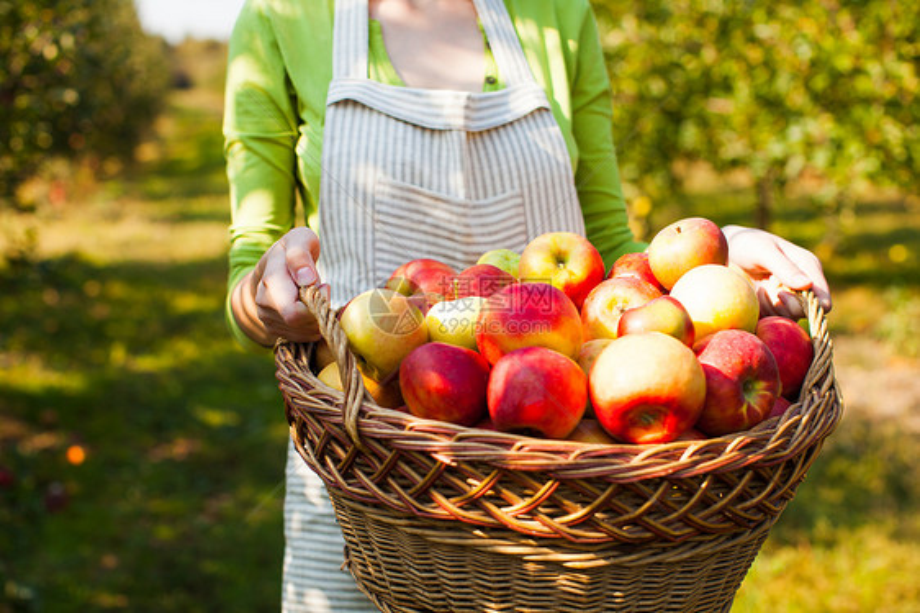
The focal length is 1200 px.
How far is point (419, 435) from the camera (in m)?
0.787
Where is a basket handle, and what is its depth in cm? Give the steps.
Position in the image: (341, 358)
Opposite edges: (315, 286), (362, 448)
Span in the image = sqrt((362 - 315)^2 + (448 - 286)^2) = 169 px
Actual span: about 11.5 cm
Depth = focal length * actual span / span in the image = 1200 * 11.5 / 169 = 81.7 cm
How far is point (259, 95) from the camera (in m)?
1.082
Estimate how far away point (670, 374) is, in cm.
81.4
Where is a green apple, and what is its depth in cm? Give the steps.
Position in the image: (383, 330)
Opposite edges: (370, 290), (395, 371)
Span in the image = sqrt((395 - 370)^2 + (371 - 290)^2) = 85 px
Actual span: about 6.4 cm
Depth = focal length * actual span / span in the image = 1200 * 6.4 / 85 = 90.4 cm
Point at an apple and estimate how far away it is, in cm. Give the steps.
Position in the image: (647, 387)
Opposite edges: (590, 390), (704, 385)
Span in the image = sqrt((704 - 590)^2 + (390 - 385)^2) = 114 px
Actual span: about 7.8 cm
Depth = focal length * actual span / span in the image = 1200 * 7.8 / 114 = 82.1 cm
